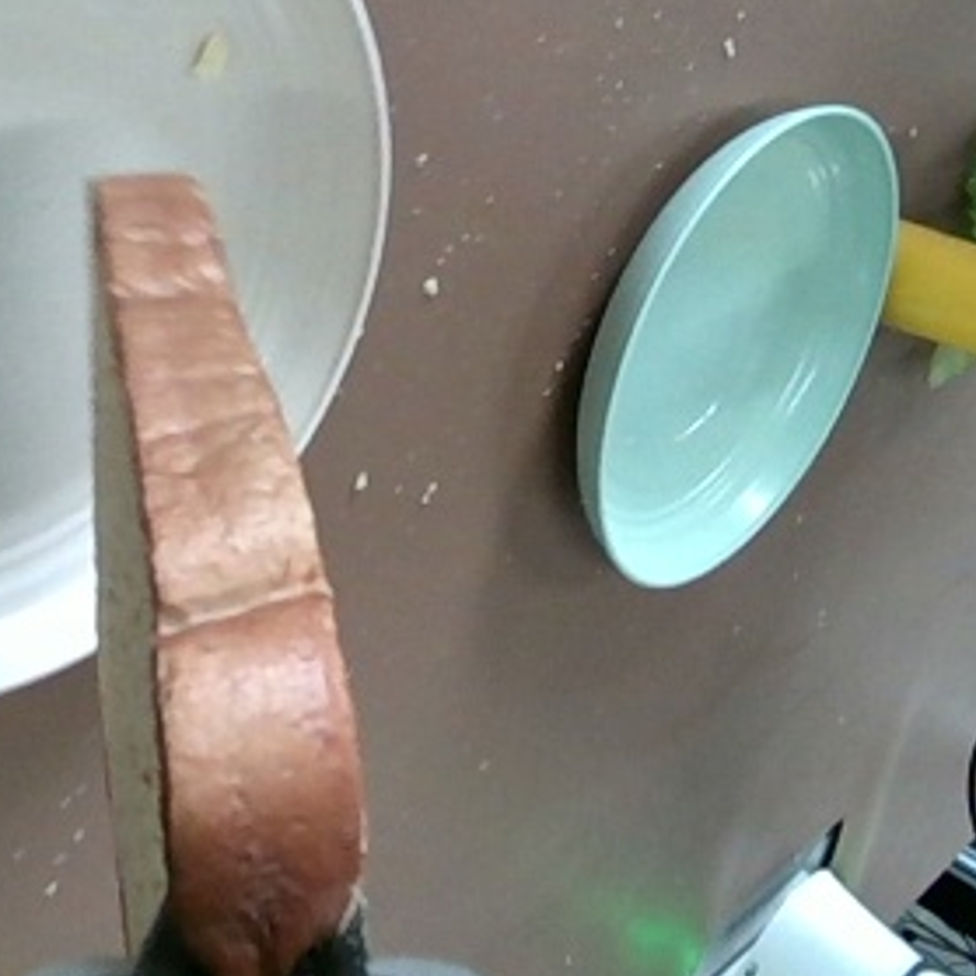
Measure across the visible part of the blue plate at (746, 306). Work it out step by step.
Real size ≈ 20.0 cm
Opposite edges: (625, 572), (840, 105)
Apparent size = √((840 − 625)² + (572 − 105)²) = 514 px
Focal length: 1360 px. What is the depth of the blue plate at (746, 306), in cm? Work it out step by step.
Distance = focal length × real size / apparent size = 1360 × 20.0 / 514 = 52.9 cm
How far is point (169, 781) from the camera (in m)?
0.125
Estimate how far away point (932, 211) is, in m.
0.677
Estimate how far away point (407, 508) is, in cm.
45.5
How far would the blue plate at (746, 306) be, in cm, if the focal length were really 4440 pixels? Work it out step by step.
Distance = focal length × real size / apparent size = 4440 × 20.0 / 514 = 172.8 cm
